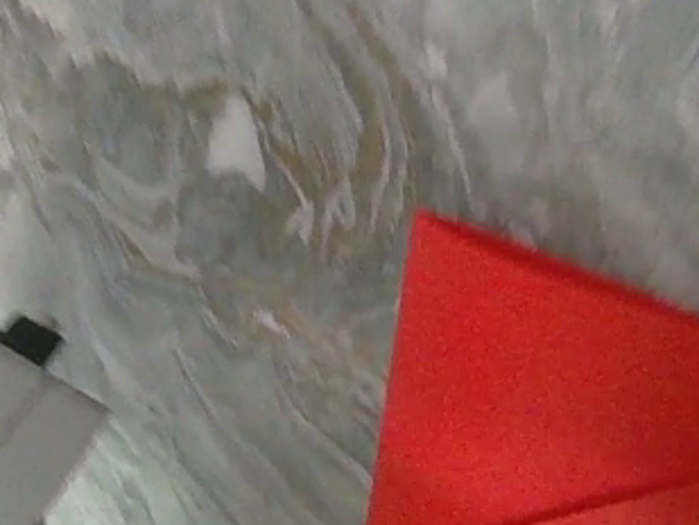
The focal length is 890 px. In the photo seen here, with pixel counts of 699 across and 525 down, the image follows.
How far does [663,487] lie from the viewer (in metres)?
0.110

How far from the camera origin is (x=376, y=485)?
0.497ft

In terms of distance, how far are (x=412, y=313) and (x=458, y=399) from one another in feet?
0.052

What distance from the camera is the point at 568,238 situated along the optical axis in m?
0.123

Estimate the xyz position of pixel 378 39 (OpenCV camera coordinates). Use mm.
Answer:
(5, -38, 150)

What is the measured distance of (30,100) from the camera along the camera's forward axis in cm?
26.5

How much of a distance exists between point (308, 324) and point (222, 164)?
0.140 feet

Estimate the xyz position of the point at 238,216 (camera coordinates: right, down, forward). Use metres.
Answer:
(-0.023, -0.010, 0.185)

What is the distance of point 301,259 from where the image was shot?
0.553 ft

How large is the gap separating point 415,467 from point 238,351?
0.188 ft

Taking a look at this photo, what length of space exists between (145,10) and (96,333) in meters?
0.086

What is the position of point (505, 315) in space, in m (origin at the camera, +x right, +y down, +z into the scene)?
(0.023, 0.008, 0.128)

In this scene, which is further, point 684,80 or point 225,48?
point 225,48

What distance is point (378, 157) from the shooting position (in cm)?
15.1

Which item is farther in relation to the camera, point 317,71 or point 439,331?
point 317,71

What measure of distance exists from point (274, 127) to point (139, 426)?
9.2cm

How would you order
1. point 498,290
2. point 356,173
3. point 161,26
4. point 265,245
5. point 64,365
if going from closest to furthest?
1. point 498,290
2. point 356,173
3. point 265,245
4. point 161,26
5. point 64,365

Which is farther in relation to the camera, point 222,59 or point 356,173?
point 222,59

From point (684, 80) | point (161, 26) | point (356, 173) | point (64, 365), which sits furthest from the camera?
point (64, 365)

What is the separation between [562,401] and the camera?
12.1cm

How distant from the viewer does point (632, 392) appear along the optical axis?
0.371ft

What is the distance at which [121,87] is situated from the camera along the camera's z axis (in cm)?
22.1

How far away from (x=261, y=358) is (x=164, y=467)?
2.04 inches
